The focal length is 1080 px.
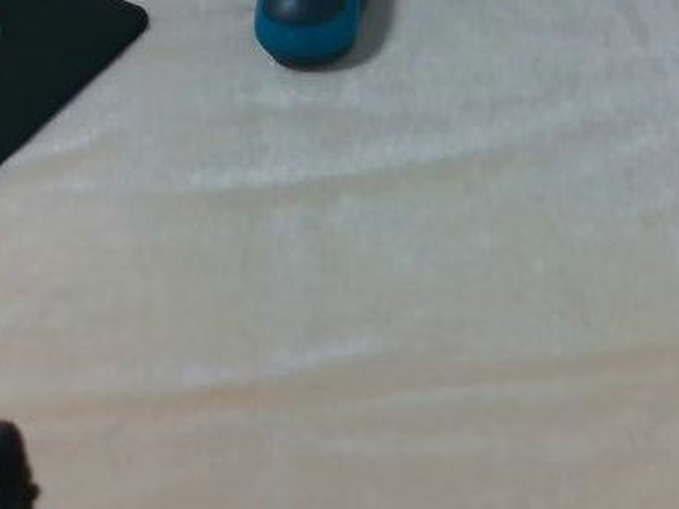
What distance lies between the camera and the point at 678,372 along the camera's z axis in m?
0.416

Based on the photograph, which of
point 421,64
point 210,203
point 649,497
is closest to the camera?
point 649,497

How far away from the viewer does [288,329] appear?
45.4cm

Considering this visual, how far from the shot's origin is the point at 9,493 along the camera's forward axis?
0.378 ft

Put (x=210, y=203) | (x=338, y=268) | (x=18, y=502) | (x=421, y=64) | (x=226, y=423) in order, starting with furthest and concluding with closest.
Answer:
(x=421, y=64) → (x=210, y=203) → (x=338, y=268) → (x=226, y=423) → (x=18, y=502)

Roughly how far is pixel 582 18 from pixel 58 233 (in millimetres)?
286

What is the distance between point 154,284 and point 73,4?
219 millimetres

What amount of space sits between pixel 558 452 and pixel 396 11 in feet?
0.926

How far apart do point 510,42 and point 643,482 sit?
0.258 metres

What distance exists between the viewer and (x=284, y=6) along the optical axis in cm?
54.6

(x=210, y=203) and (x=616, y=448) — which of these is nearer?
(x=616, y=448)

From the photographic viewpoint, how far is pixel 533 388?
1.375ft

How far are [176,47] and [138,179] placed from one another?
9.9cm

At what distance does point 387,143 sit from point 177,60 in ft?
0.441

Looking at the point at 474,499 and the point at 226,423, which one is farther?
the point at 226,423

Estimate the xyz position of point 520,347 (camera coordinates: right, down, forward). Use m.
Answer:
(0.073, 0.037, 0.433)

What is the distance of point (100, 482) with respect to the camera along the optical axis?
41.9 centimetres

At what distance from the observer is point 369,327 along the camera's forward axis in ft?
1.474

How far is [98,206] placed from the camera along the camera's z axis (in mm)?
517

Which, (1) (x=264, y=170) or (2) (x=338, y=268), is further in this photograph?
(1) (x=264, y=170)

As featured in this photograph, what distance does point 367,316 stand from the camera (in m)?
0.453

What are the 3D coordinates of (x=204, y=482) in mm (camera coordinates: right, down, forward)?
(-50, 85, 413)

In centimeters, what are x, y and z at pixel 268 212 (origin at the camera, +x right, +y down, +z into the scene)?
(-3.3, -2.0, 50.1)
